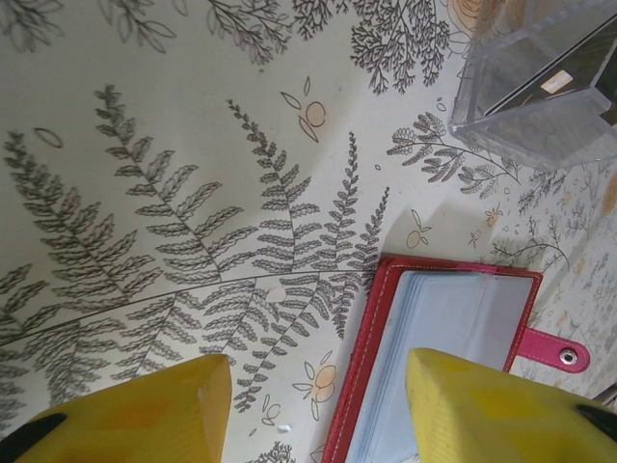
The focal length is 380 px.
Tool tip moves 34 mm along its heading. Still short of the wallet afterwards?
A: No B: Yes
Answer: B
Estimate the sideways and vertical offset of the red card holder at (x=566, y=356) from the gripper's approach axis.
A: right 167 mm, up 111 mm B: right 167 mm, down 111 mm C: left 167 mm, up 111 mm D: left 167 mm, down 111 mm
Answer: B
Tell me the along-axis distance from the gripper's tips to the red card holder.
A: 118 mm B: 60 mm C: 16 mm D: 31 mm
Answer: A
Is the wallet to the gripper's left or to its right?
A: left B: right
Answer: B
